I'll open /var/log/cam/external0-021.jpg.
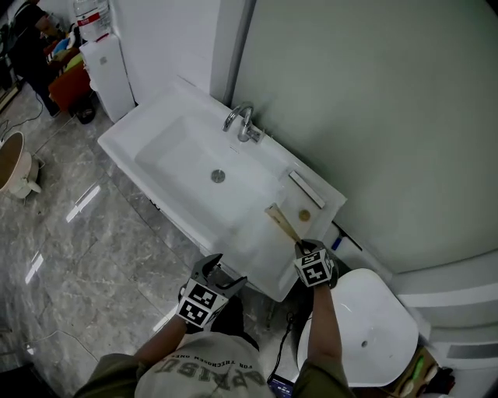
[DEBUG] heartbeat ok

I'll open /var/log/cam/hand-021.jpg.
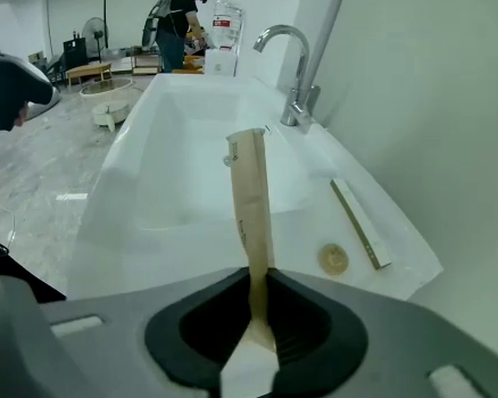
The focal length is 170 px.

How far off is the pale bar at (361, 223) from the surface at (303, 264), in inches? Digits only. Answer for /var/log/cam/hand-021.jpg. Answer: 5.4
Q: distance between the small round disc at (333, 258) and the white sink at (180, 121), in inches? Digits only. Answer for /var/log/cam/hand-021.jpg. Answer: 25.8
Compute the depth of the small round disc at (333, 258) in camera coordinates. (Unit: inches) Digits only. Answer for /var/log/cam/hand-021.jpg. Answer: 9.2
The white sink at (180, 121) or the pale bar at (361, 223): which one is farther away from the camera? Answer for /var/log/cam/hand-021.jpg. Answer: white sink
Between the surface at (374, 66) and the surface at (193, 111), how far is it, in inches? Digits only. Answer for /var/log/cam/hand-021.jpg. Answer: 25.3
